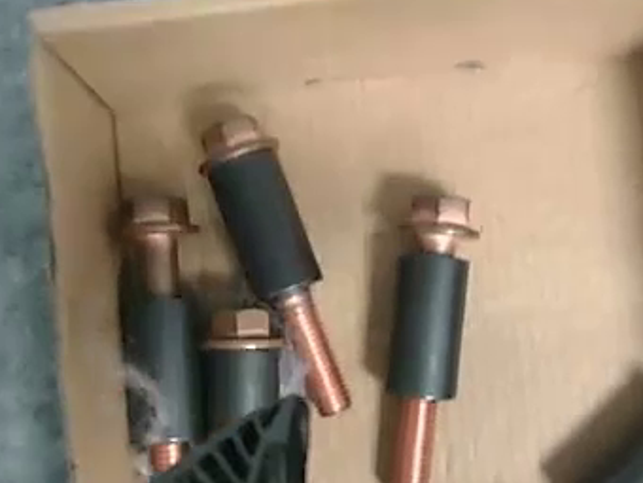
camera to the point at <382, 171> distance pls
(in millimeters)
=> 230 millimeters.
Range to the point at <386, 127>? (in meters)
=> 0.231 meters.
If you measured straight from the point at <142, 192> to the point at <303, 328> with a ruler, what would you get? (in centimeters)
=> 5.6 centimeters.
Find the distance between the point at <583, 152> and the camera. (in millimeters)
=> 227 millimeters.
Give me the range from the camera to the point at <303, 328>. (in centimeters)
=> 21.2 centimeters.
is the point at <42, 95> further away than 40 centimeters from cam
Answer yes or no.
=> No.
